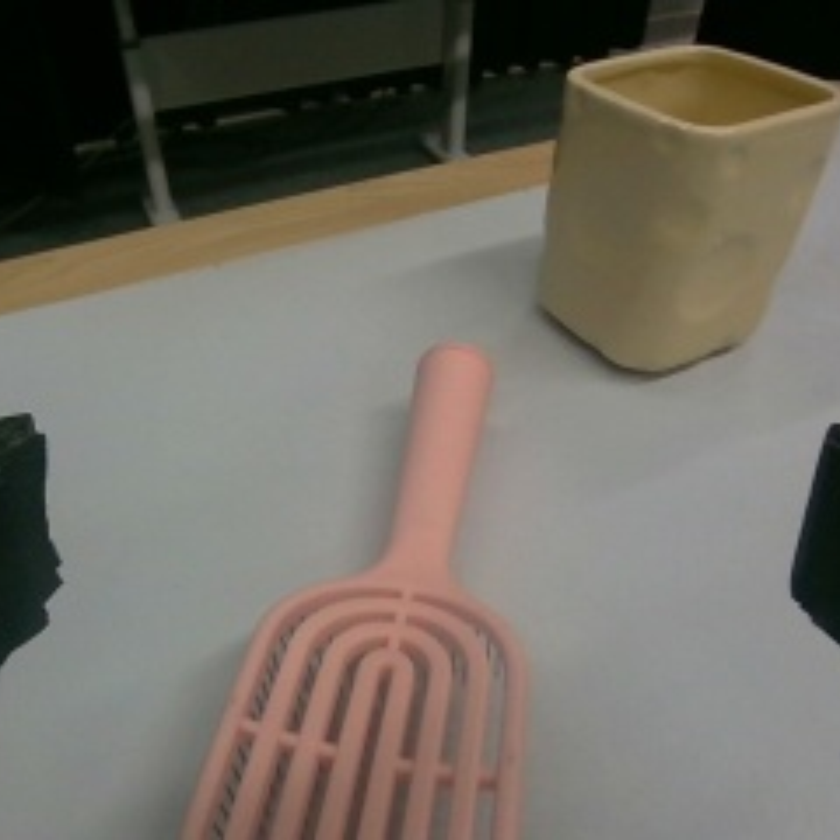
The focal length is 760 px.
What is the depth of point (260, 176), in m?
1.930
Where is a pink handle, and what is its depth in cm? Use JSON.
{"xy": [456, 376], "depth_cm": 28.2}
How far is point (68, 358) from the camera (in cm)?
35.5
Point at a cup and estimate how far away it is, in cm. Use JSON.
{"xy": [729, 183], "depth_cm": 26.9}
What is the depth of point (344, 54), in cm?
172.5
